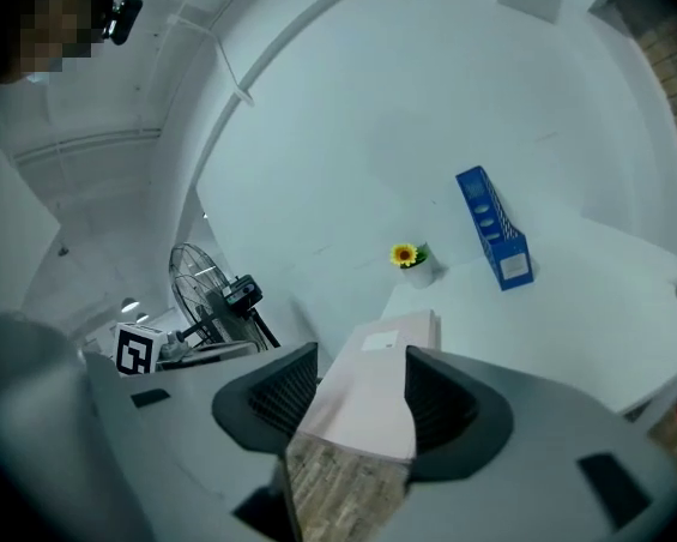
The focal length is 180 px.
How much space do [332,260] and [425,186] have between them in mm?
540

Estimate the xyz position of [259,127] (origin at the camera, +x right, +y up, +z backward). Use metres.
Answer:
(-0.455, 0.783, -0.802)

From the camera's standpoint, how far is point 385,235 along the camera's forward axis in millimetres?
710

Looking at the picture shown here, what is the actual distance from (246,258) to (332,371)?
1181 millimetres

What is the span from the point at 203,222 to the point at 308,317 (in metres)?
1.994

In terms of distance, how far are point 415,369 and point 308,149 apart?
35.31 inches

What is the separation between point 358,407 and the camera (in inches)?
10.42

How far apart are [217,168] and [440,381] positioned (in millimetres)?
1626

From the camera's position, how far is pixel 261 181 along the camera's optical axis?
3.063 ft

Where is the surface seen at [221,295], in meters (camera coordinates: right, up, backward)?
(-0.610, -0.131, -0.862)

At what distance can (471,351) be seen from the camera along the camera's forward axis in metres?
0.280

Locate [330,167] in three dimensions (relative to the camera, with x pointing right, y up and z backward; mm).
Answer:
(-42, 444, -709)

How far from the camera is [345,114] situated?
1.907 feet

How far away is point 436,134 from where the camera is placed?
465mm

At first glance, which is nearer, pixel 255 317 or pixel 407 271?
pixel 407 271

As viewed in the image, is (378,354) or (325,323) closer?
(378,354)

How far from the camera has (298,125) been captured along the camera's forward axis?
0.693 meters

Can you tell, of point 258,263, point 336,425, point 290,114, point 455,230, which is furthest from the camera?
point 258,263

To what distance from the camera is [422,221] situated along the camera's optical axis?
0.613 m

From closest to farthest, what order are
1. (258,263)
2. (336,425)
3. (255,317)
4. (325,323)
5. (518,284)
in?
1. (336,425)
2. (518,284)
3. (255,317)
4. (325,323)
5. (258,263)

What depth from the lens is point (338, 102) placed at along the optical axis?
1.873 feet

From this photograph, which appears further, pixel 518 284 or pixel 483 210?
pixel 483 210

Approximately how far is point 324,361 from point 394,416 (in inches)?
48.45
